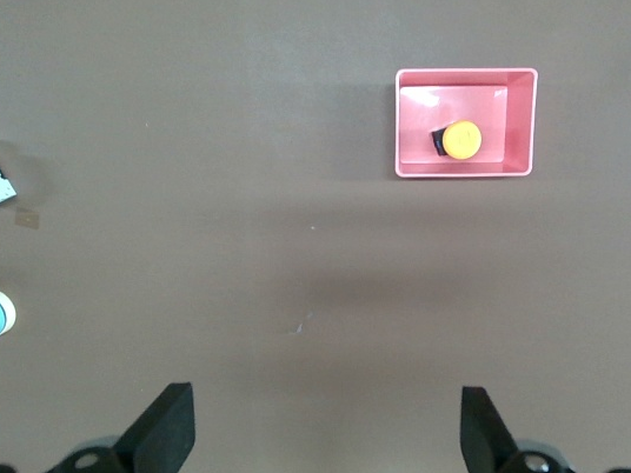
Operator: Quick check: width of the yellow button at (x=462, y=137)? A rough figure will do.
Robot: roughly 0.04 meters
